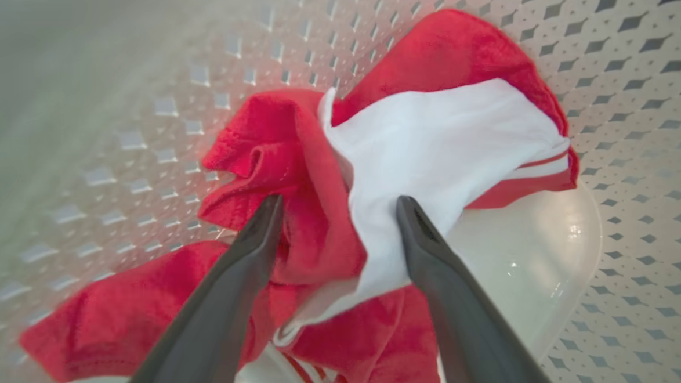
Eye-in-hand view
farther-by the point at (x=581, y=122) vs the point at (x=453, y=289) (centimeters) = 8.4
the point at (x=614, y=55) observed depth (centimeters) = 12.4
distant one of the point at (x=564, y=340), the point at (x=517, y=67) = point at (x=564, y=340)
sensor-to-point at (x=468, y=335) distance (centimeters) = 6.5
est. distance the point at (x=503, y=216) to the point at (x=614, y=55) (centimeters) = 10.3
